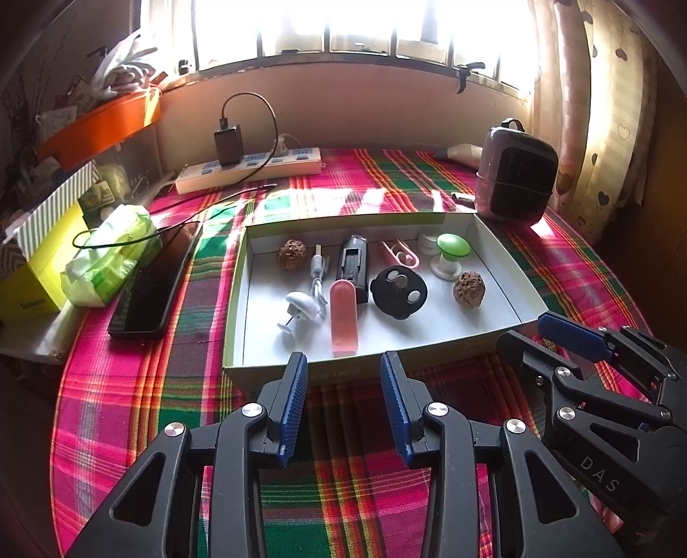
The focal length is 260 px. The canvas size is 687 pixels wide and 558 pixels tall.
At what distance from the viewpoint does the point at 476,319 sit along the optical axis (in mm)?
206

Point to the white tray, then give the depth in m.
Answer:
(502, 253), 0.222 m

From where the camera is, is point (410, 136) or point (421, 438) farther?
point (410, 136)

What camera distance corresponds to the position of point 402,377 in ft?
0.317

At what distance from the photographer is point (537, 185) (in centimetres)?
25.9

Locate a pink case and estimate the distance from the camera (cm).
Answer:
[344, 315], 17.4 cm

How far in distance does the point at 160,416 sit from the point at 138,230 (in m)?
0.221

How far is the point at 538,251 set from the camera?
0.283 metres

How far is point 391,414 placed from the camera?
0.088 meters

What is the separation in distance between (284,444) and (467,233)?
0.938 ft

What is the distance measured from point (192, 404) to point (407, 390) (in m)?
0.151

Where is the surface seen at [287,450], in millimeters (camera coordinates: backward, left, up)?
(-70, 17, -49)

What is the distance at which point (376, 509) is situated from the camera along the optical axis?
114mm

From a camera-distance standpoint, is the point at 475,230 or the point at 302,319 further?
the point at 475,230

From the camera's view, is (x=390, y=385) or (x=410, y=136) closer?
(x=390, y=385)

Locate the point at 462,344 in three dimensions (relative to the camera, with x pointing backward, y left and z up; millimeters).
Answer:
(-159, -78, -35)

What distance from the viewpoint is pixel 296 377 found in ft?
0.329

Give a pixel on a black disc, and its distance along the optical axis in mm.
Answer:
(398, 292), 203 mm

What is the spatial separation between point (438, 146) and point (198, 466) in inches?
27.04

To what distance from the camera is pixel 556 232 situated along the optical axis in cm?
32.7
